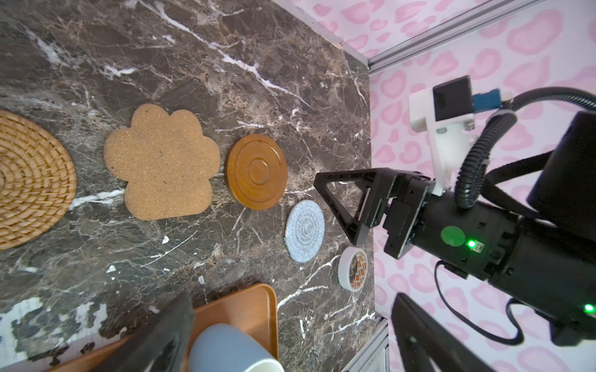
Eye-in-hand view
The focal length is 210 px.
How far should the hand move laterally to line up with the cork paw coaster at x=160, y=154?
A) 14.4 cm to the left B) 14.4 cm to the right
A)
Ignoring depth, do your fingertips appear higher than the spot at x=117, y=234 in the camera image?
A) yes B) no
B)
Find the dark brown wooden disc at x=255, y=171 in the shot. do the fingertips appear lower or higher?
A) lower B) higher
A)
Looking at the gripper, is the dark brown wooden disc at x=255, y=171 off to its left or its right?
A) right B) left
B)
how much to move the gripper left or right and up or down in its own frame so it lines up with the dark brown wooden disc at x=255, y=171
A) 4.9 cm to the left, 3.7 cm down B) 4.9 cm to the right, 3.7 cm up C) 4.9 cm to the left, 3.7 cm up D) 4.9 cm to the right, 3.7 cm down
A)
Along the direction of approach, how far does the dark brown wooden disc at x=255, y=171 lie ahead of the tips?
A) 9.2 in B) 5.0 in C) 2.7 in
A)
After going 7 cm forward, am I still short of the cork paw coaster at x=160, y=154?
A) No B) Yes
B)
